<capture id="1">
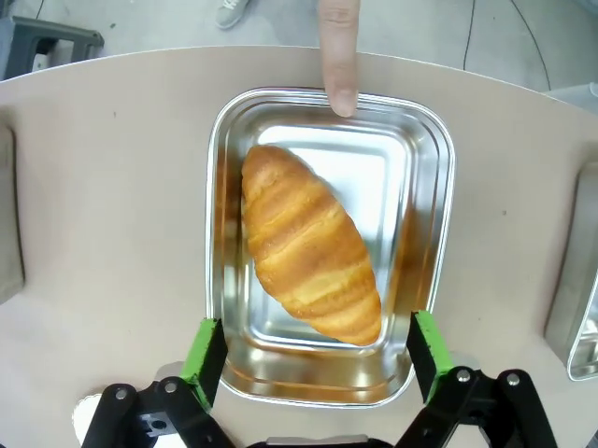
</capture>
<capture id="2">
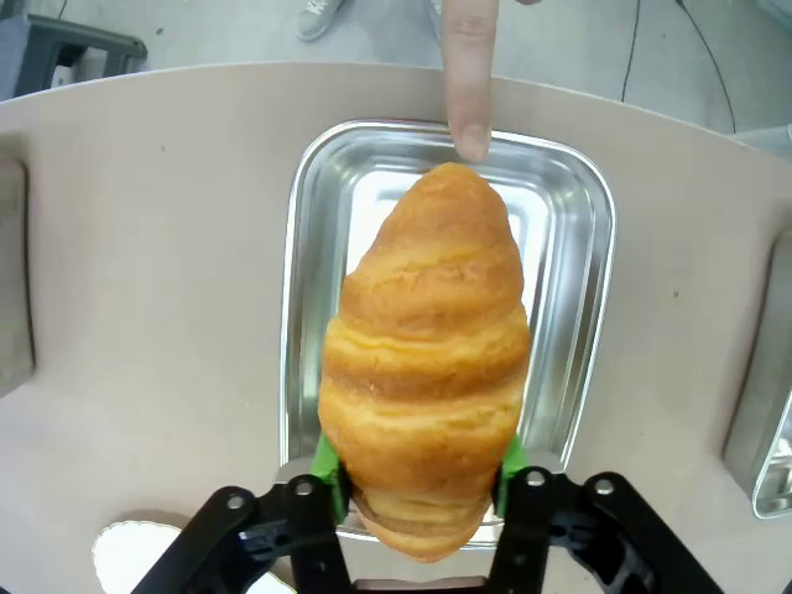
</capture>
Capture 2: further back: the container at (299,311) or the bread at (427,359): the container
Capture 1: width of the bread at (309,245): 6.6 cm
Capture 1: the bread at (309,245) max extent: 14.4 cm
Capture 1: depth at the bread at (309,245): 18.4 cm
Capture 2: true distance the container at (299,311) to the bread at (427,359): 9.2 cm
